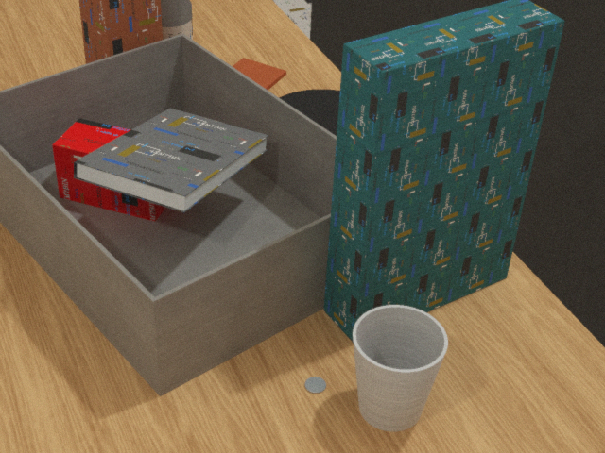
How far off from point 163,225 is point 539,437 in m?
0.475

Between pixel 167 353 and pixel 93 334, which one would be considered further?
pixel 93 334

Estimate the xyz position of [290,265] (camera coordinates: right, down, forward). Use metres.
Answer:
(-0.011, 0.038, 0.932)

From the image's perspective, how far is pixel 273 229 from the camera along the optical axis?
1104 millimetres

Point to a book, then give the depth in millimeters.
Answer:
(172,159), 1014 millimeters

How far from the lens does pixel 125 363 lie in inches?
36.79

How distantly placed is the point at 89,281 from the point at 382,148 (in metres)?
0.319

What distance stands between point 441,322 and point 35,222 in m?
0.432

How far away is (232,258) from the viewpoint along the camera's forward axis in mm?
1061

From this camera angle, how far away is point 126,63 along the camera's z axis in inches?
46.60

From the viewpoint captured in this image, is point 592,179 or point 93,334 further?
point 592,179

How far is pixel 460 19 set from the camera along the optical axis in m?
0.860

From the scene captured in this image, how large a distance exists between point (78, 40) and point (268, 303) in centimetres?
69.1

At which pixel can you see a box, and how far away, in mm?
[435,157], 874 mm

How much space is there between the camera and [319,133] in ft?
3.487

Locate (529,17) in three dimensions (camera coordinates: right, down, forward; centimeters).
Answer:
(20.4, -18.8, 86.9)

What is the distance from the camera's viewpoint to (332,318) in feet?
3.255

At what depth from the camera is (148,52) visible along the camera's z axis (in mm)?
1197

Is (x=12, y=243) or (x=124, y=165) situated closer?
(x=124, y=165)
